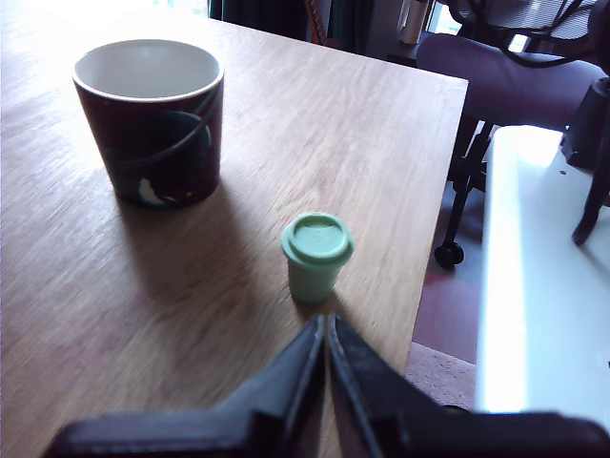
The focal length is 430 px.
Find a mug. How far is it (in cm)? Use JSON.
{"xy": [151, 119], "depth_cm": 22.7}
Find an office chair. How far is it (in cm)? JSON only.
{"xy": [519, 67], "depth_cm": 121.4}
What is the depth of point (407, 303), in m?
0.242
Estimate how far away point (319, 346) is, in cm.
11.5
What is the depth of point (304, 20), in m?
1.190
